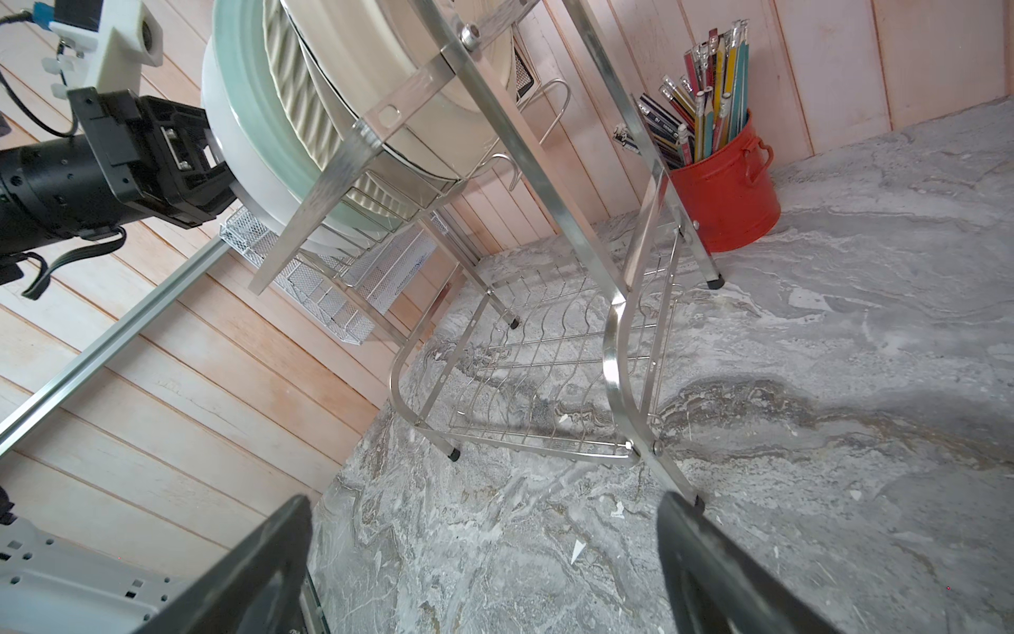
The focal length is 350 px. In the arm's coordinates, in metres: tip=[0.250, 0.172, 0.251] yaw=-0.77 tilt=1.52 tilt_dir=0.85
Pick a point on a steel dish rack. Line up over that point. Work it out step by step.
Steel dish rack: at (561, 410)
Spot straight below the gripper: below the picture
Error right in the picture ~ -0.065 m
Error up in the picture ~ 0.255 m
Picture right, in the arm's axes = (cos(yaw), sin(yaw)) = (cos(-0.77), sin(-0.77)) = (0.718, -0.696)
Picture up, in the arm's axes = (-sin(yaw), cos(yaw)) = (0.696, 0.718)
Move = error right * picture right + error up * picture up = -0.065 * (0.718, -0.696) + 0.255 * (0.696, 0.718) = (0.131, 0.228) m
Target = tip + move = (0.250, 0.172) + (0.131, 0.228) = (0.381, 0.400) m
Length of the move = sqrt(0.131**2 + 0.228**2) = 0.263 m
Already lined up (within 0.02 m)? 0.263 >= 0.02, so no
